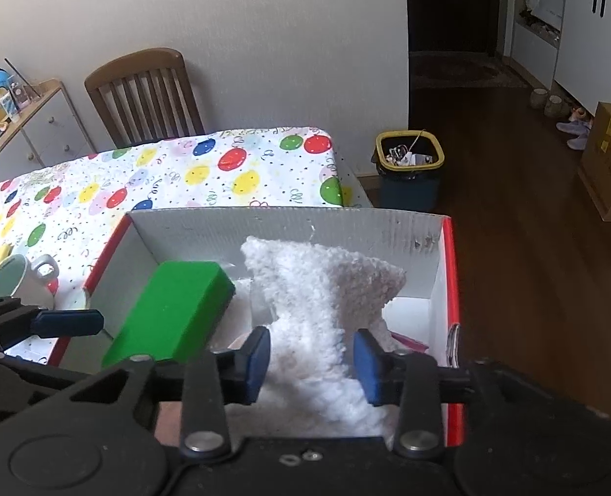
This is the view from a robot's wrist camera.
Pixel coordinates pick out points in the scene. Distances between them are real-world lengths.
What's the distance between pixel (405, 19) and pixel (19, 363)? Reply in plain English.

About 121.7 centimeters apart.

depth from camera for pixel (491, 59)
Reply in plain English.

Its depth is about 223.0 centimeters.

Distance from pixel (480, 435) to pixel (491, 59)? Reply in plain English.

Approximately 294.8 centimeters.

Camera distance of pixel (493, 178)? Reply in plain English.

The camera is 142.9 centimeters from pixel (493, 178).

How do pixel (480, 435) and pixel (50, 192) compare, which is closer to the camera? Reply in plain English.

Closer: pixel (480, 435)

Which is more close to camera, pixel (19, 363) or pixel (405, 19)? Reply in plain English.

That would be pixel (19, 363).

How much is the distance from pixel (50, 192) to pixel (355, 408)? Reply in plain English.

Best guess: 66.7 centimeters.

